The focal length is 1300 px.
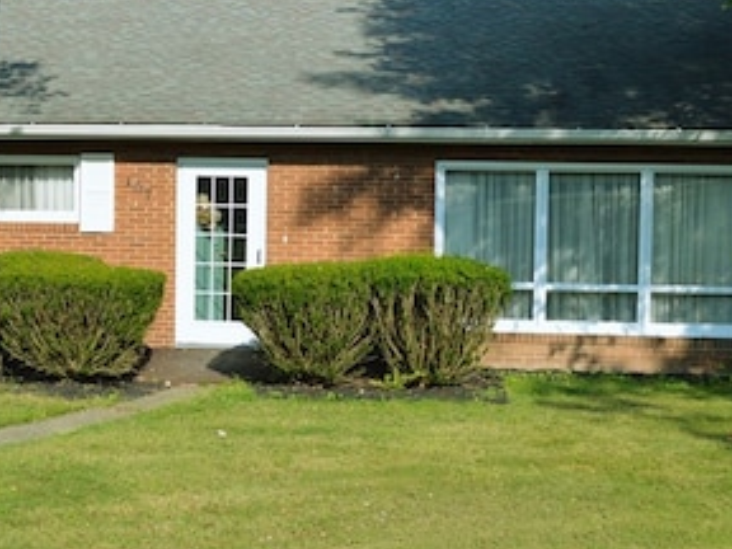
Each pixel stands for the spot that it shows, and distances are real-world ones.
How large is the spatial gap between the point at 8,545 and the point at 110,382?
5.94 metres

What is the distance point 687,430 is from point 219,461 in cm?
406

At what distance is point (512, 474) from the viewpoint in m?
9.04

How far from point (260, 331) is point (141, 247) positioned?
10.6 feet

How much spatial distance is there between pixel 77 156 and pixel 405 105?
391 cm

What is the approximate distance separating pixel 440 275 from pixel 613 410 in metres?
1.96

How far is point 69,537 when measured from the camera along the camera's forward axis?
7.16m

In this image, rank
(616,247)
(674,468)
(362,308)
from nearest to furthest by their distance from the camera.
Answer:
(674,468)
(362,308)
(616,247)

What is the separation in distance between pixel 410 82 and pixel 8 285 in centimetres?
600

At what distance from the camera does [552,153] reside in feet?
49.1

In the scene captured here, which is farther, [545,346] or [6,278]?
[545,346]

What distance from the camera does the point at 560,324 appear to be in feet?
49.3

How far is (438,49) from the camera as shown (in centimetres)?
1740

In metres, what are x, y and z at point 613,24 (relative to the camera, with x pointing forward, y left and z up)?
(18.38, -3.41, 3.48)

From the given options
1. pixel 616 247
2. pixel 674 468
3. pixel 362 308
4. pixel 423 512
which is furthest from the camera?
pixel 616 247

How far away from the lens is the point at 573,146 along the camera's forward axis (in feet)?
48.9

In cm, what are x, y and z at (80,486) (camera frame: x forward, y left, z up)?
(835, 186, -138)

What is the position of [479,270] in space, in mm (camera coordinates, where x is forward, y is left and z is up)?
(12501, -1060, 39)

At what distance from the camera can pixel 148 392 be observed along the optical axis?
1247 cm

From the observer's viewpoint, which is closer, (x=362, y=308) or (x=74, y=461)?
(x=74, y=461)

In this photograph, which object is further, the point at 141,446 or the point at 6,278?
the point at 6,278

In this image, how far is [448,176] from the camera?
15.1 meters

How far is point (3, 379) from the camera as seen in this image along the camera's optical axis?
12.9m
